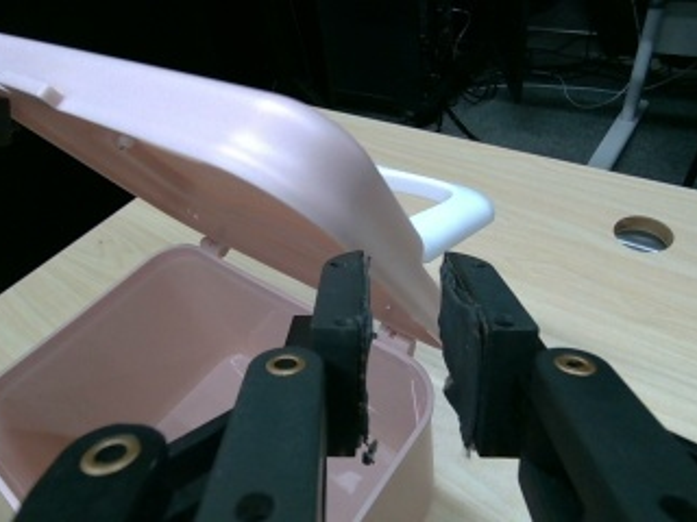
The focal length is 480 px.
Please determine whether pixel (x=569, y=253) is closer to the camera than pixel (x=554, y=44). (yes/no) yes
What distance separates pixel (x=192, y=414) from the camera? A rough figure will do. 38 centimetres
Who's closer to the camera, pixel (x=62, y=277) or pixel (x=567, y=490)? pixel (x=567, y=490)
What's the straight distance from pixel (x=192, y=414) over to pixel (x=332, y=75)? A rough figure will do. 160 centimetres
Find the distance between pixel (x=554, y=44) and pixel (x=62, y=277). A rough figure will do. 222 centimetres
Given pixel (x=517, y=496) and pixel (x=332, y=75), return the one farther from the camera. pixel (x=332, y=75)
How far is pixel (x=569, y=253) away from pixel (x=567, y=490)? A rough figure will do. 40 centimetres
